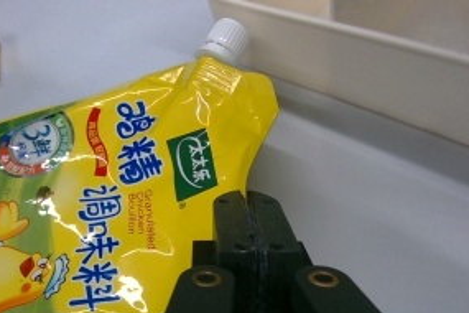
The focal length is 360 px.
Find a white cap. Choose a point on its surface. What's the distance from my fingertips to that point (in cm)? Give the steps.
Where the fingertips would meet: pixel (239, 224), depth: about 11.2 cm
White cap: pixel (226, 45), depth: about 17.7 cm
Ahead = object depth - fingertip depth = 17.7 - 11.2 = 6.5 cm
Right of the fingertips: about -0.1 cm
Down from the fingertips: about -8.4 cm
Total distance = sqrt(ahead^2 + right^2 + down^2) = sqrt(6.5^2 + (-0.1)^2 + (-8.4)^2) = 10.6 cm
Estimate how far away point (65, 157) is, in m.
0.18
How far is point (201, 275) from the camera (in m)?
0.07
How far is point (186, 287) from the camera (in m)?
0.07
